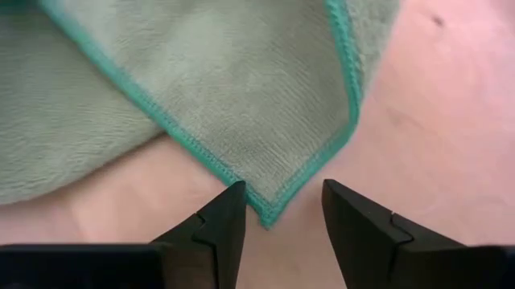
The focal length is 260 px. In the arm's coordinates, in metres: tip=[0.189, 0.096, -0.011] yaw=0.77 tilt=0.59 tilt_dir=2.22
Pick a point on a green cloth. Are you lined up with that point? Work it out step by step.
Green cloth: at (228, 67)
Where the gripper would land: (282, 190)
Error right in the picture: about -0.026 m
Error up in the picture: about 0.057 m
Picture right, in the arm's axes = (cos(yaw), sin(yaw)) = (cos(0.77), sin(0.77)) = (0.718, 0.696)
Picture up, in the arm's axes = (-sin(yaw), cos(yaw)) = (-0.696, 0.718)
Move = error right * picture right + error up * picture up = -0.026 * (0.718, 0.696) + 0.057 * (-0.696, 0.718) = (-0.058, 0.023) m
Target = tip + move = (0.189, 0.096) + (-0.058, 0.023) = (0.131, 0.119) m
Length of the move = sqrt((-0.058)^2 + 0.023^2) = 0.062 m
Lined up (within 0.02 m)? 0.062 >= 0.02, so no
